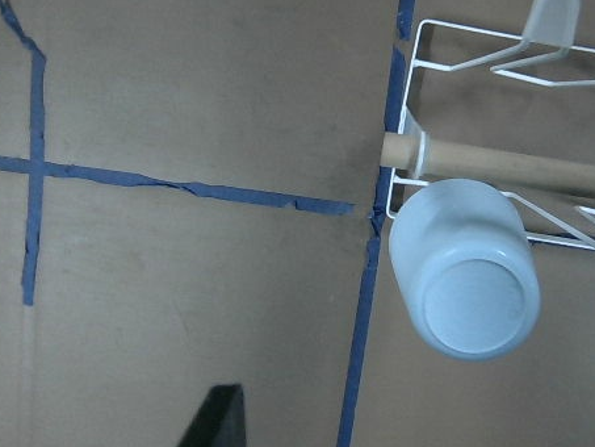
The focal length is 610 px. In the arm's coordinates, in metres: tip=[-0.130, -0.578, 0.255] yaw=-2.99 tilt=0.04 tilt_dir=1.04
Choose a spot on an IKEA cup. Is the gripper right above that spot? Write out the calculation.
IKEA cup: at (460, 251)
Where the gripper would land: (417, 282)
Error right in the picture ≈ 0.018 m
Error up in the picture ≈ 0.013 m
Picture right, in the arm's axes = (cos(yaw), sin(yaw)) = (cos(-2.99), sin(-2.99)) = (-0.989, -0.151)
Picture up, in the arm's axes = (-sin(yaw), cos(yaw)) = (0.151, -0.989)
Move = error right · picture right + error up · picture up = 0.018 · (-0.989, -0.151) + 0.013 · (0.151, -0.989) = (-0.016, -0.016) m
Target = tip + move = (-0.130, -0.578) + (-0.016, -0.016) = (-0.146, -0.594) m
Distance to move = √((-0.016)² + (-0.016)²) = 0.023 m
Lined up (within 0.02 m)? 0.023 ≥ 0.02, so no
